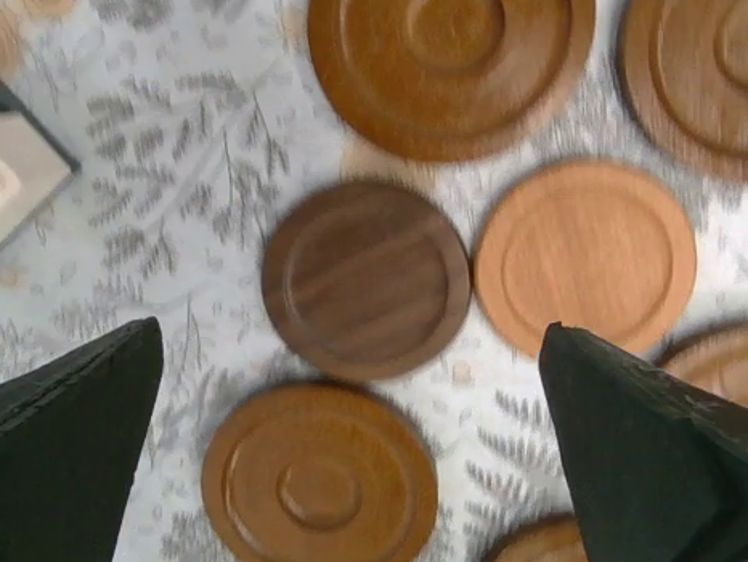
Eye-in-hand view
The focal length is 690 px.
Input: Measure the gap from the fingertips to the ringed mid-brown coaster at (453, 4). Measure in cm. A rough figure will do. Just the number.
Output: 17
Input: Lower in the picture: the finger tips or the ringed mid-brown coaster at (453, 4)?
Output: the finger tips
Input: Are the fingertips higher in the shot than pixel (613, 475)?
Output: yes
